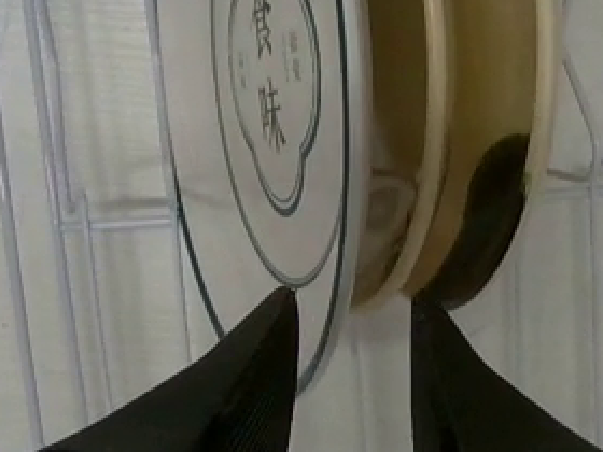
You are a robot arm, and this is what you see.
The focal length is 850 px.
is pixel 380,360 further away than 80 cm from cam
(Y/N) N.
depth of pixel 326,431 About 34.1 cm.
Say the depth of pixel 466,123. About 18.4 cm.
